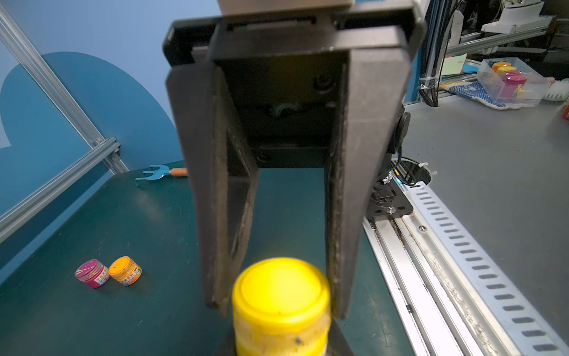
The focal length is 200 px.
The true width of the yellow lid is 0.033 m.
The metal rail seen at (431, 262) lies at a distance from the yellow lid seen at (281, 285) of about 0.282 m.
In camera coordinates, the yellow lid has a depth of 0.070 m.
